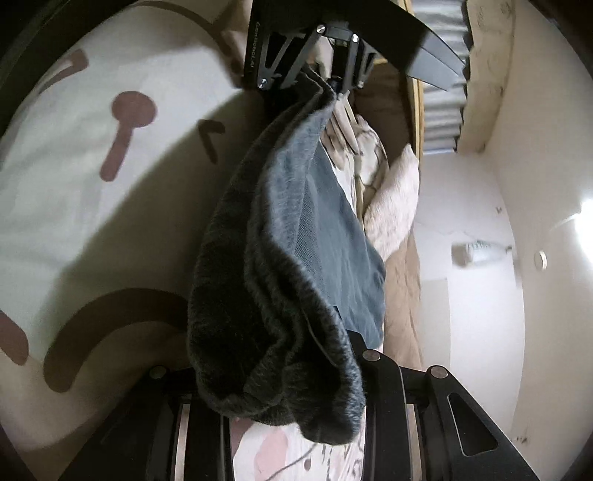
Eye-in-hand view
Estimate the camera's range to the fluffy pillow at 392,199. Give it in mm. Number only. 680
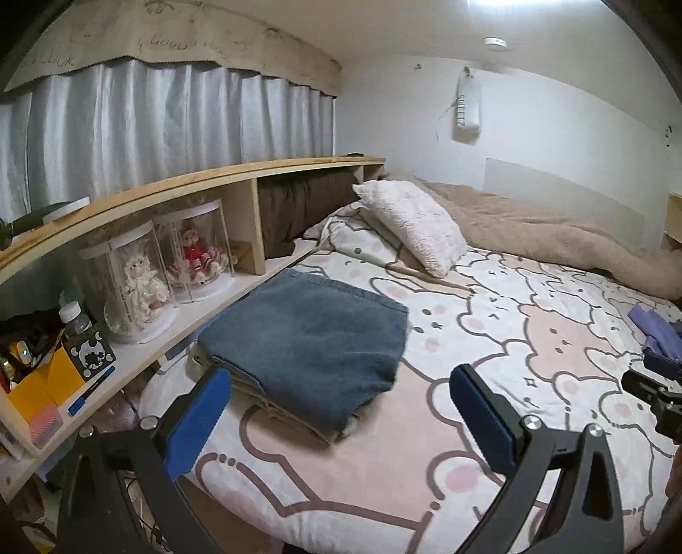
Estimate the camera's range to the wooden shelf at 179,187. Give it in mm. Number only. 367
